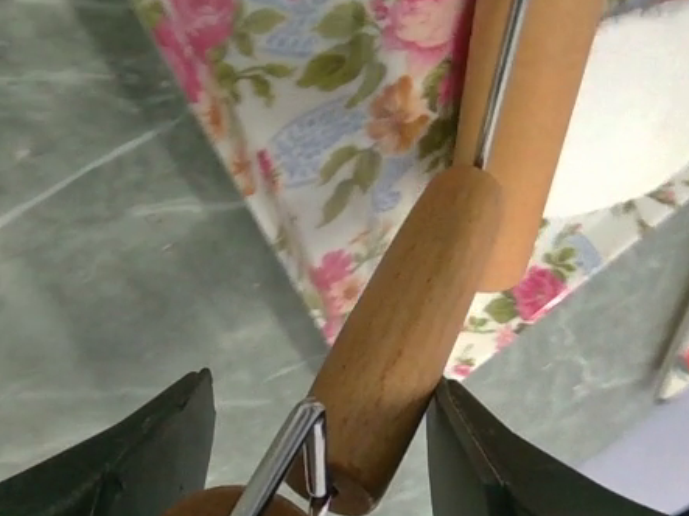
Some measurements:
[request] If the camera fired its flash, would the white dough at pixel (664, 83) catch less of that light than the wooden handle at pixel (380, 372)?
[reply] Yes.
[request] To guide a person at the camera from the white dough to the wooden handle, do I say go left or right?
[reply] Left.
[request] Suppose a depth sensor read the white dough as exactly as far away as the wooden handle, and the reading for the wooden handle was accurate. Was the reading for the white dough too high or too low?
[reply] Too low.
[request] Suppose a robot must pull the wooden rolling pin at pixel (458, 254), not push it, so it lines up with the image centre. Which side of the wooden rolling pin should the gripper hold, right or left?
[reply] Left.
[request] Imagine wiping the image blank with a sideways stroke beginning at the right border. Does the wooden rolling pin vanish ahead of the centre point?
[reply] Yes.
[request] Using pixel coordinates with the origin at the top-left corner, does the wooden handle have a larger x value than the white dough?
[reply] No.
